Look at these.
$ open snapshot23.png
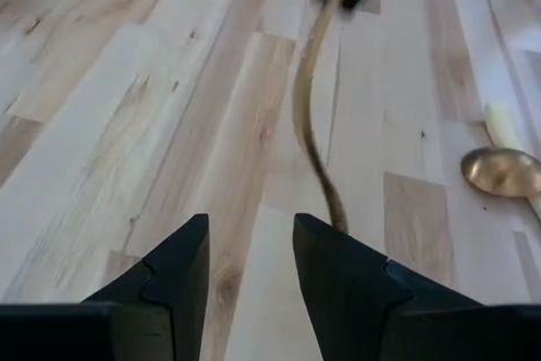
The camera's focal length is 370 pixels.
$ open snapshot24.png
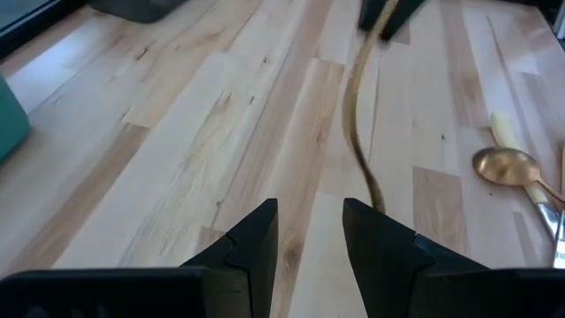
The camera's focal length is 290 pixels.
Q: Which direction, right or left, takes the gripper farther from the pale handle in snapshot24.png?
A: left
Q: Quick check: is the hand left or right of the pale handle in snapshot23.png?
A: left
